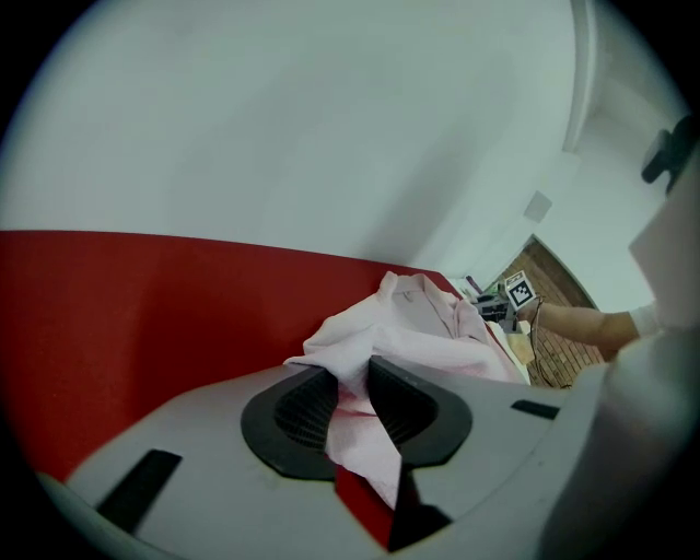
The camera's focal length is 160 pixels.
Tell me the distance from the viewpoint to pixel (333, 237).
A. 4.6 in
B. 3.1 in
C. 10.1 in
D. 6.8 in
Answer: C
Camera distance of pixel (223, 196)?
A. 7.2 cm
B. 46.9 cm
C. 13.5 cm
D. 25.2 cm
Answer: C
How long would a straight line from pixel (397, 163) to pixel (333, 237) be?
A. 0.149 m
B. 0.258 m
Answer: A
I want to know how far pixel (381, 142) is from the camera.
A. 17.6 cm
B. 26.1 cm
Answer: A
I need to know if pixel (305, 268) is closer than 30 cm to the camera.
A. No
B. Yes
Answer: B
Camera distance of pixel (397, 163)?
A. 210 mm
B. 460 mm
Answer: A
